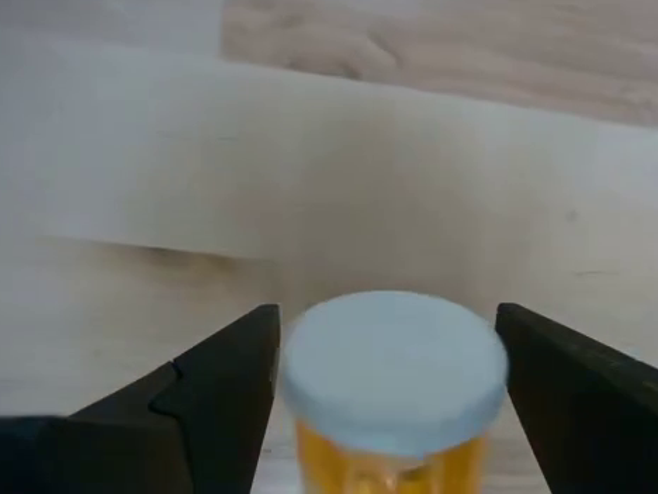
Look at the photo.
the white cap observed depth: 0.09 m
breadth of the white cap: 0.04 m
